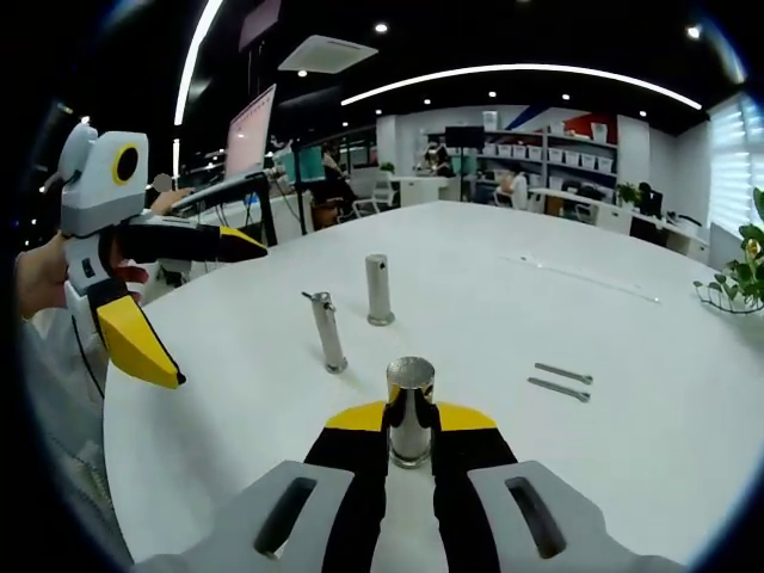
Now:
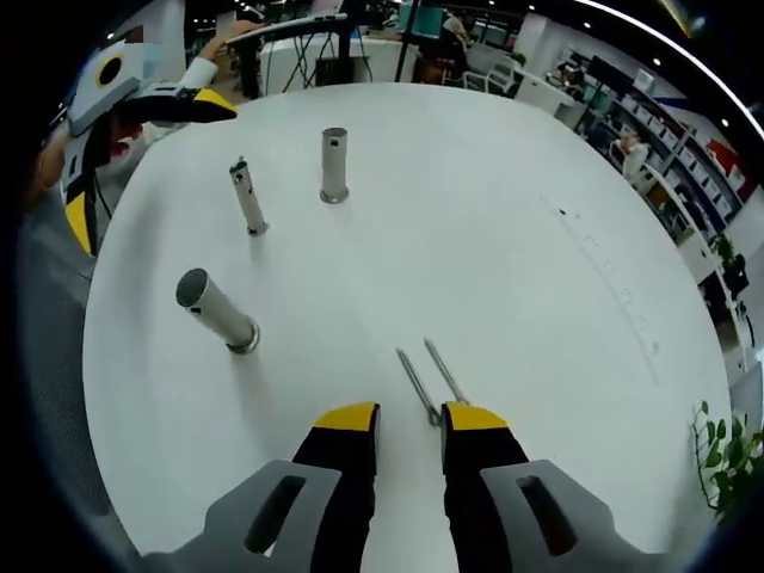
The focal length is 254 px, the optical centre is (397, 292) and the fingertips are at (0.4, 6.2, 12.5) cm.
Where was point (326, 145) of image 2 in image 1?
[373, 269]
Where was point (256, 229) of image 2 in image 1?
[337, 365]
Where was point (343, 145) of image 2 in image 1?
[386, 267]
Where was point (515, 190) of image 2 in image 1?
[486, 262]
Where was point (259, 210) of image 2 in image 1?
[338, 343]
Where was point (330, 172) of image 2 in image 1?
[379, 295]
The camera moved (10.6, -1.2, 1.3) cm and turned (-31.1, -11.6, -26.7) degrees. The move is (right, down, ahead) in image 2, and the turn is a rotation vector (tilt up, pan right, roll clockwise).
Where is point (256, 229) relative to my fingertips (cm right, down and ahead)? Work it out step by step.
In image 1: (337, 365)
Lens distortion: too large to triangulate
Depth by eye ≈ 17.2 cm
Right of the camera ≈ -11.1 cm
Down from the camera ≈ -4.9 cm
Offset = (right, down, depth) - fingertips = (-11.1, -4.9, 17.2) - (0.4, 6.2, 12.5) = (-11.5, -11.1, 4.7) cm
Is that point where the fingertips would close? no
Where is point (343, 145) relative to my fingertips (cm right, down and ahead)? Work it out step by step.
In image 1: (386, 267)
Lens distortion: large, but it mostly cancels out here
With the camera's turn undone = (386, 267) rotated by (31.1, 11.6, 26.7) degrees = (495, 117)
Parallax in x = 495 - 343 = 152 px
Pixels from centre = 495 - 397 = 98 px
Depth = (focal length * move right - pixels from centre * move ahead) / parallax = (254 * 10.6 - 98 * 1.3) / 152 = (2692.4 - 127.4) / 152 = 2565 / 152 = 16.9 cm
Right of the camera ≈ -4.2 cm
Down from the camera ≈ -11.4 cm
Offset = (right, down, depth) - fingertips = (-4.2, -11.4, 16.9) - (0.4, 6.2, 12.5) = (-4.6, -17.6, 4.4) cm
Is that point where the fingertips would close? no
